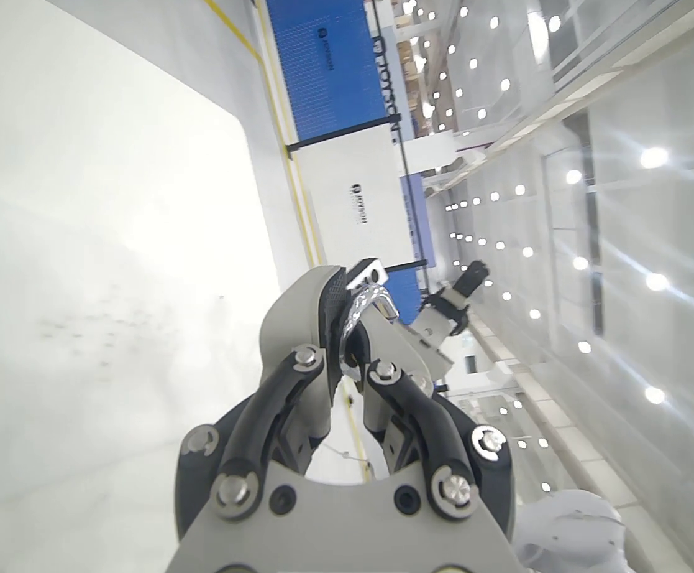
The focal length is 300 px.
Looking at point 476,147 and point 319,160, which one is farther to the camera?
point 476,147

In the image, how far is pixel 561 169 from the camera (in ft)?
15.159

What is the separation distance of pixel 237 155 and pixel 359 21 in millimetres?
2978

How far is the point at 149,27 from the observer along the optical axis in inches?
51.04

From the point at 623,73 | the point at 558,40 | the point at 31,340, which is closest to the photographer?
the point at 31,340

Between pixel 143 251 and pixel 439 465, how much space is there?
359 millimetres

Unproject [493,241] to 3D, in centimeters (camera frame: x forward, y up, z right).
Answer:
(673.0, 102.5, 334.5)

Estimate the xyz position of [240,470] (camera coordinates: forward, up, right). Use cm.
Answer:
(6.2, -3.9, -2.3)

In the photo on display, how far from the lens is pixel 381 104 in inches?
109.53

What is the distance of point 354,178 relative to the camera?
2988 millimetres

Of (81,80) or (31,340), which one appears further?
(81,80)

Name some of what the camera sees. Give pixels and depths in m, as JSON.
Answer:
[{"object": "blue panel", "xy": [325, 59], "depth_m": 2.741}, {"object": "white panel", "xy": [357, 209], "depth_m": 3.062}]

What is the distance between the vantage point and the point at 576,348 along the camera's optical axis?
512.2 centimetres

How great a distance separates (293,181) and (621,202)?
14.227 feet

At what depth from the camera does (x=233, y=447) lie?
67 millimetres

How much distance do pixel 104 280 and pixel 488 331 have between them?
8.058m

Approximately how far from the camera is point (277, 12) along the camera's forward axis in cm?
269.7

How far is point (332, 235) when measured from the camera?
10.418ft
